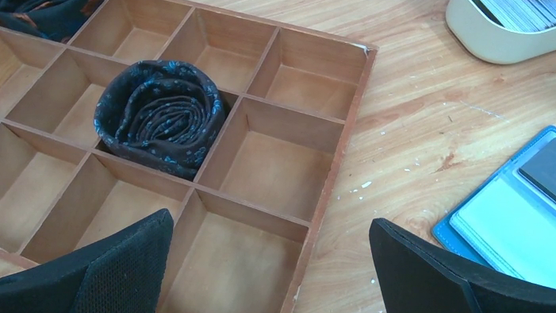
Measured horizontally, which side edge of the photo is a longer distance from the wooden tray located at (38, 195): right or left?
Right
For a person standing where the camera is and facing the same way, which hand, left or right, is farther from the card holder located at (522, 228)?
Left
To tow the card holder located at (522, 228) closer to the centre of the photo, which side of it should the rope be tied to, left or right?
Left
